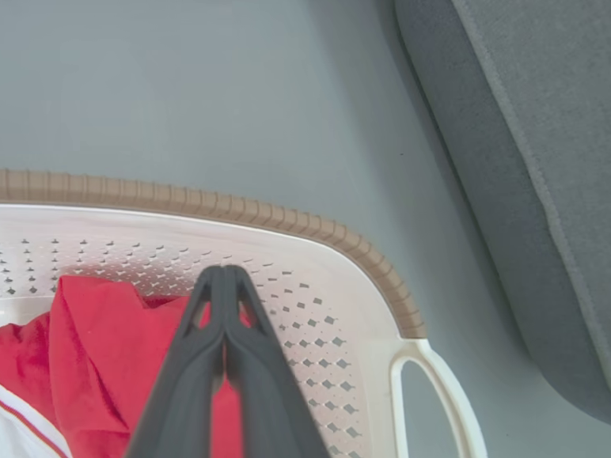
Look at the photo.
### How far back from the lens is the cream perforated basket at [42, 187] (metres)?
roughly 0.108 metres

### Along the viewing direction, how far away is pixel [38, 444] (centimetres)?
roughly 18.0 centimetres

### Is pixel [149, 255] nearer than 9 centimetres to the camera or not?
no

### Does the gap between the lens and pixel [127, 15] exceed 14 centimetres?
yes

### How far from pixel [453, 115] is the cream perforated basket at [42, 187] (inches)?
roughly 15.2 inches

